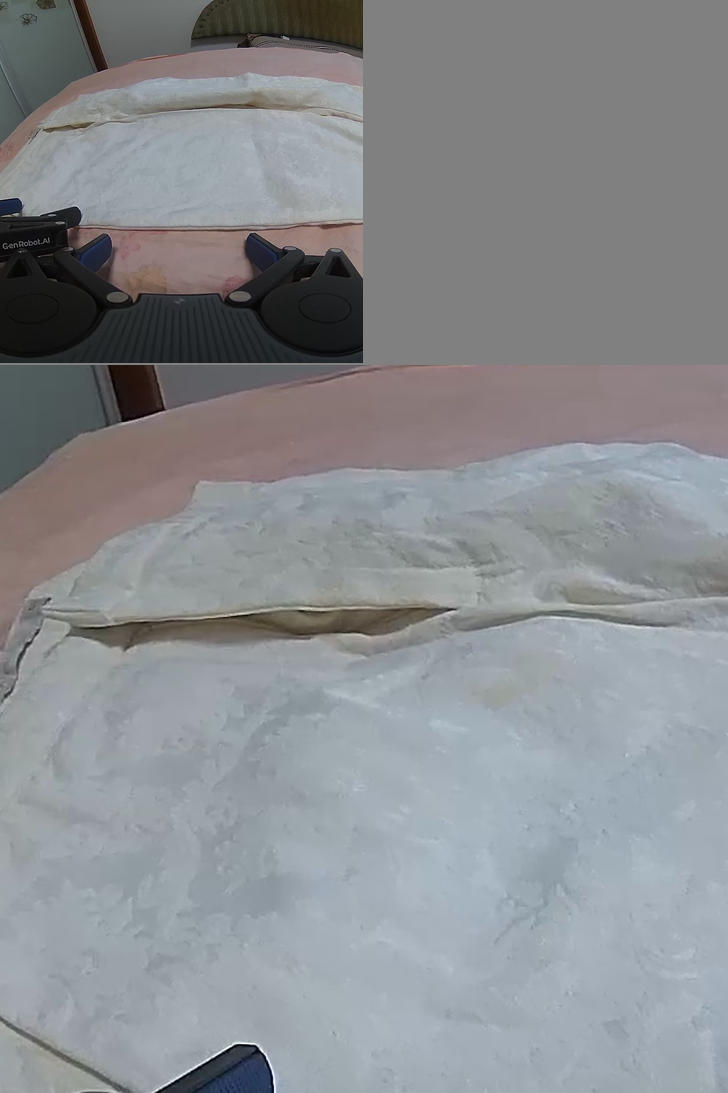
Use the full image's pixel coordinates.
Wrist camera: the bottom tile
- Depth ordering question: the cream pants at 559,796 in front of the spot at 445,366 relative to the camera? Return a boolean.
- true
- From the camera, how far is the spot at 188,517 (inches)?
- Roughly 15 inches from the viewpoint.
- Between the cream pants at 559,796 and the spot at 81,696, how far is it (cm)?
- roughly 17 centimeters
